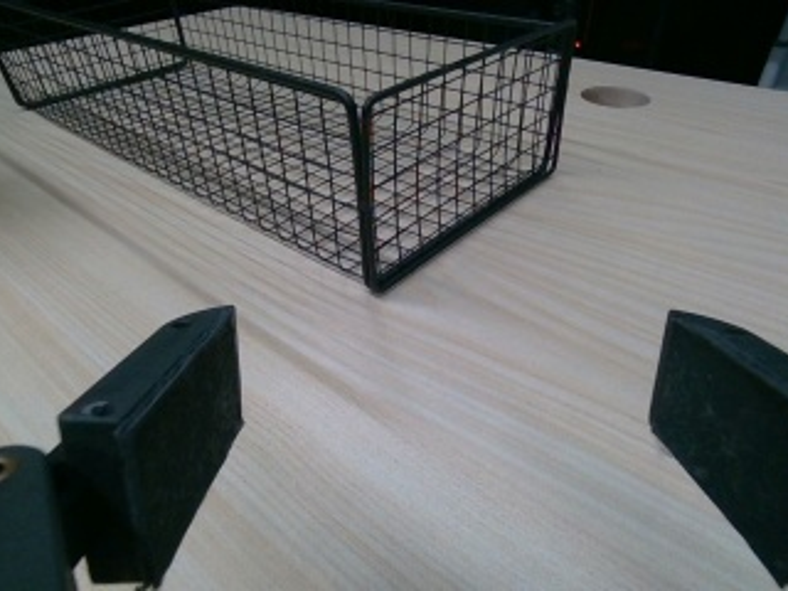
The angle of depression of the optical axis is 38°.
